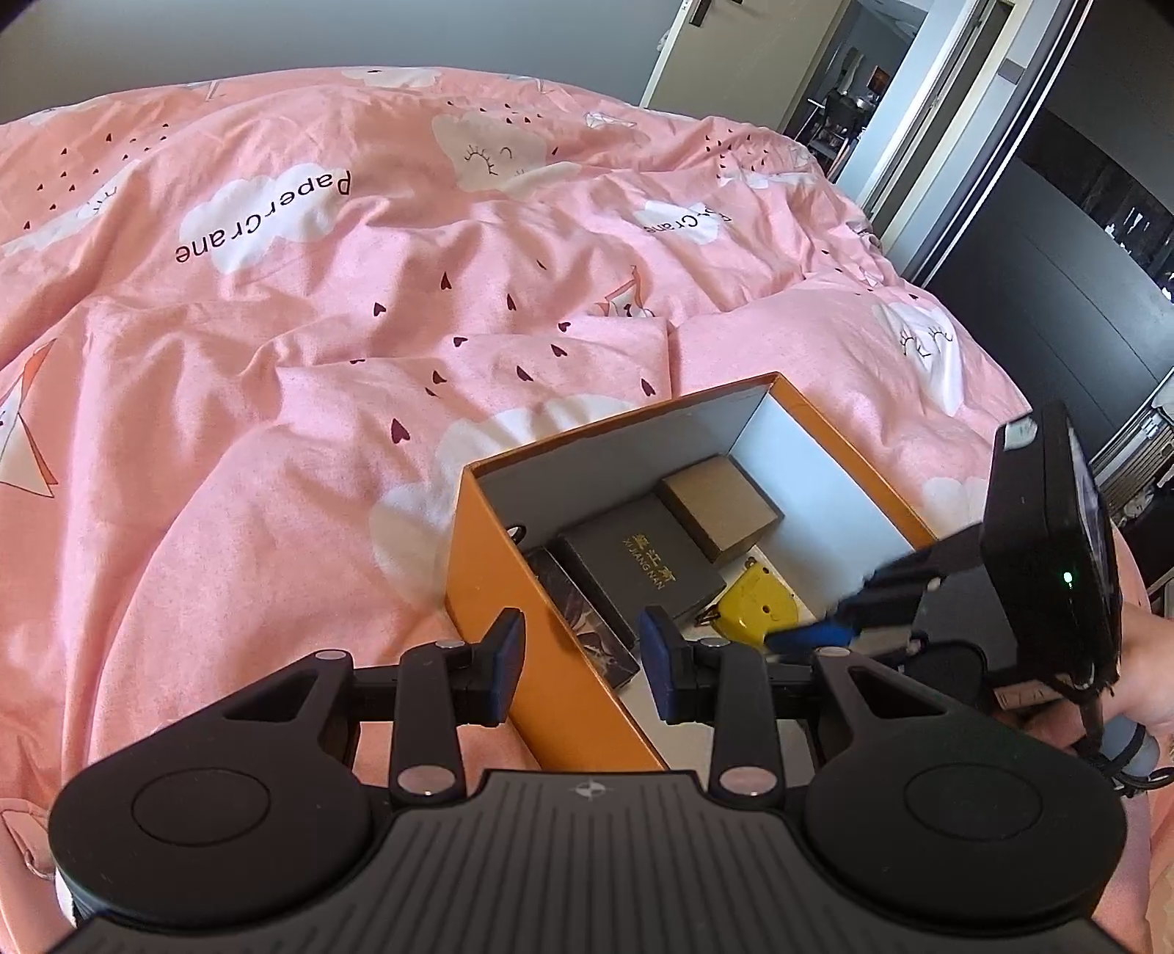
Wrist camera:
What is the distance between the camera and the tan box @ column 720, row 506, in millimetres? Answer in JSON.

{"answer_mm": 334}

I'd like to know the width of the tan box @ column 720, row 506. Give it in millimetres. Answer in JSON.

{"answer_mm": 63}

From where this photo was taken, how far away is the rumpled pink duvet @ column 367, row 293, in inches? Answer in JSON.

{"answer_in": 14.7}

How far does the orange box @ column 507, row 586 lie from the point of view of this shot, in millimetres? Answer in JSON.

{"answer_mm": 202}

